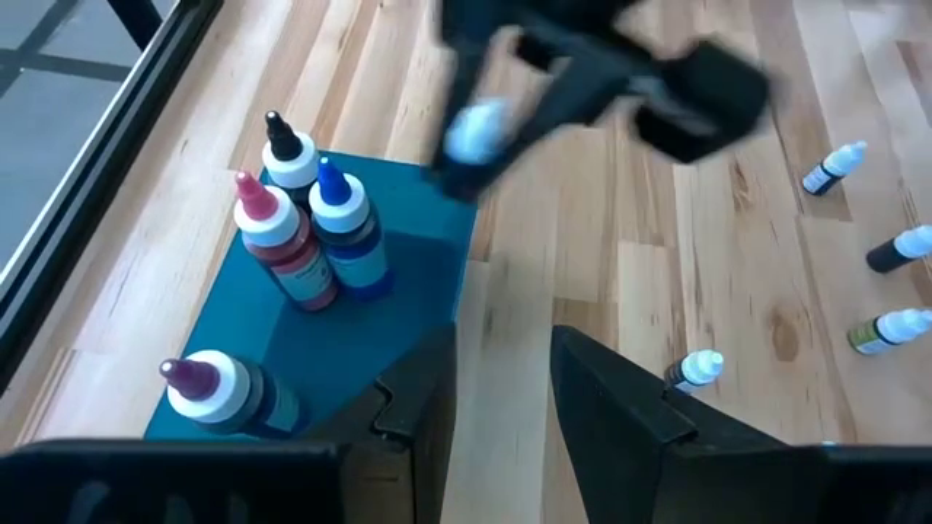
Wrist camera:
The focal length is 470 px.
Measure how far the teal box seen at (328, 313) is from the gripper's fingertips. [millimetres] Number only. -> 218
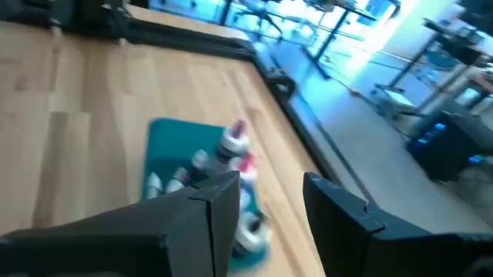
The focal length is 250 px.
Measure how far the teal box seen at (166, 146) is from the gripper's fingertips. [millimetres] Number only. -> 263
